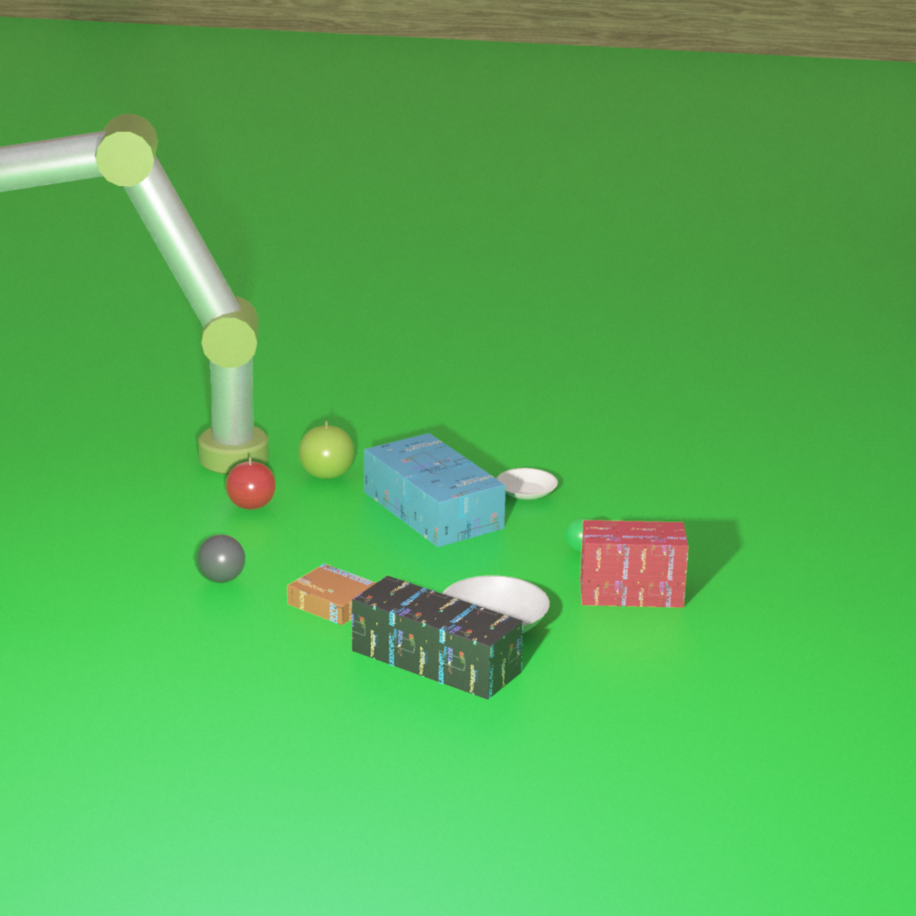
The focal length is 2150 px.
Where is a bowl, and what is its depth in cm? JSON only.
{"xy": [528, 483], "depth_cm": 277.8}
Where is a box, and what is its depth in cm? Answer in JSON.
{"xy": [434, 489], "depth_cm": 262.6}
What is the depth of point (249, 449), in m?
2.784
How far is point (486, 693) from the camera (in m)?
2.304
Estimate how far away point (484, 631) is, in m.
2.305
